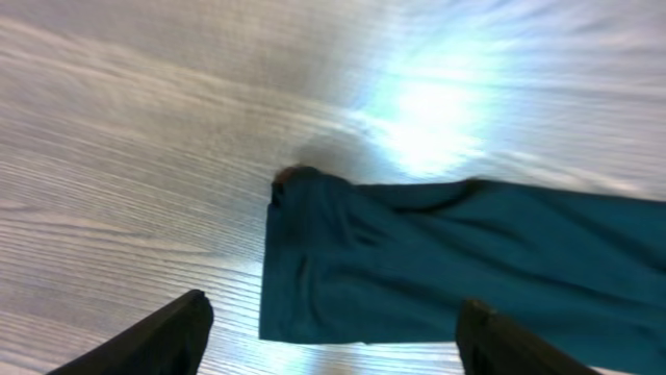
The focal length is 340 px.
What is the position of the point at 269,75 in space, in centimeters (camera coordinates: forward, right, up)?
(29.2, -5.6, 9.7)

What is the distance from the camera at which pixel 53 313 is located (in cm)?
34.8

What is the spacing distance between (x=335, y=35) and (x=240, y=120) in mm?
109

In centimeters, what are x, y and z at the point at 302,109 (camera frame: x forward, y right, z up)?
(29.7, -2.8, 6.9)

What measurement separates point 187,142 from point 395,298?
0.788 feet

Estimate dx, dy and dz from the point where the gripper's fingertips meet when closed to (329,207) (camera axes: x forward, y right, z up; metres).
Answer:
(0.213, -0.003, 0.016)

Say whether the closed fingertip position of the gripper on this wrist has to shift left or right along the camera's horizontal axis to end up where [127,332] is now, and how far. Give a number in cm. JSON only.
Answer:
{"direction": "left", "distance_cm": 4.1}

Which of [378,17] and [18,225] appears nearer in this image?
[378,17]

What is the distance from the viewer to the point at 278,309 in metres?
0.33

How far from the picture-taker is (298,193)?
303 millimetres

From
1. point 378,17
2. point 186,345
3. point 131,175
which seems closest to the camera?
point 186,345

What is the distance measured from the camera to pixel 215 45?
28.8 centimetres

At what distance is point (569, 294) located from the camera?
32.0cm

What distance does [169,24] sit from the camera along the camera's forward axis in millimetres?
285

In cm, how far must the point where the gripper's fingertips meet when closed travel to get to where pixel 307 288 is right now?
23.5

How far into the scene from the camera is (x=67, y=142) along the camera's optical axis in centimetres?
30.9

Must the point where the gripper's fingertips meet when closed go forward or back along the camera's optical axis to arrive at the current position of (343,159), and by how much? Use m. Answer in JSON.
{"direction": "forward", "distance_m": 0.211}

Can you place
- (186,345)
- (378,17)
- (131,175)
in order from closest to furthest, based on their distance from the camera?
1. (186,345)
2. (378,17)
3. (131,175)

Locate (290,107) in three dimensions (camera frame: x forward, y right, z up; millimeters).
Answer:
(297, -38, 71)

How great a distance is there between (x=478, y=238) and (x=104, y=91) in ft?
1.19

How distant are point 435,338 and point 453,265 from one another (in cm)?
7.9

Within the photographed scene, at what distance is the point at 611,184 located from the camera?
0.30 m

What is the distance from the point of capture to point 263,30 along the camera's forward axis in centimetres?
28.4

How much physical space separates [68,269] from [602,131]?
0.52m

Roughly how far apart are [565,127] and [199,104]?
1.062 feet

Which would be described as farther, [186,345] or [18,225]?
[18,225]

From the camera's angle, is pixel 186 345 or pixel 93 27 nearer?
pixel 186 345
